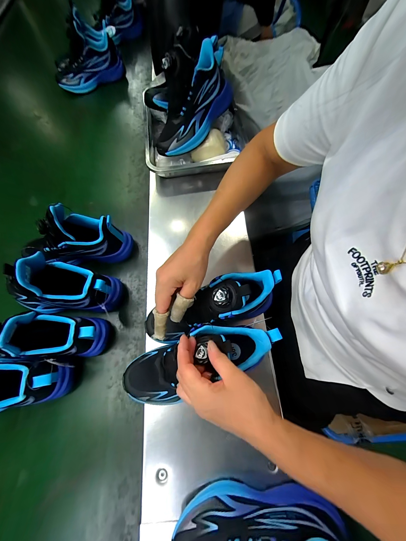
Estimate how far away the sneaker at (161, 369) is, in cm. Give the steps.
Edges: (130, 396), (278, 329)
Real size parallel to the image plane ≈ 25.3 cm
Apparent size = √((278 − 130)² + (396 − 329)²) = 162 px
Focal length ≈ 200 px
Distance = focal length × real size / apparent size = 200 × 25.3 / 162 = 31.2 cm
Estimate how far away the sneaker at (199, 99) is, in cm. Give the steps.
Edges: (215, 37), (161, 154)
Real size parallel to the image plane ≈ 29.9 cm
Apparent size = √((215 − 161)² + (154 − 37)²) = 129 px
Distance = focal length × real size / apparent size = 200 × 29.9 / 129 = 46.4 cm
